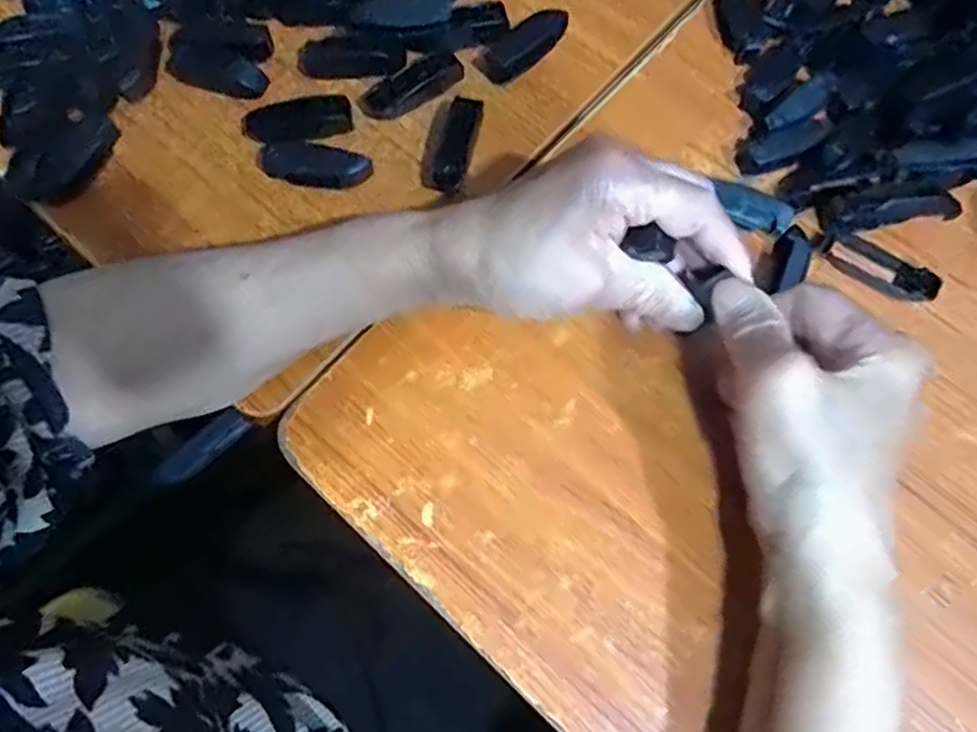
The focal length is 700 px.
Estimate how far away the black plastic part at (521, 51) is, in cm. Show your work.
Opposite edges: (483, 74), (568, 15)
Real size ≈ 5.9 cm
Size in the image = sqrt((568 - 483)^2 + (74 - 15)^2) = 103 px
Depth = focal length * real size / size in the image = 700 * 5.9 / 103 = 40.1 cm
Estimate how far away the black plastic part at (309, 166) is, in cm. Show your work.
Opposite edges: (258, 159), (372, 172)
Real size ≈ 6.1 cm
Size in the image = sqrt((372 - 258)^2 + (172 - 159)^2) = 115 px
Depth = focal length * real size / size in the image = 700 * 6.1 / 115 = 37.1 cm
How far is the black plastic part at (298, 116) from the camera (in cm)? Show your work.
Opposite edges: (242, 123), (352, 115)
Real size ≈ 5.9 cm
Size in the image = sqrt((352 - 242)^2 + (123 - 115)^2) = 110 px
Depth = focal length * real size / size in the image = 700 * 5.9 / 110 = 37.5 cm
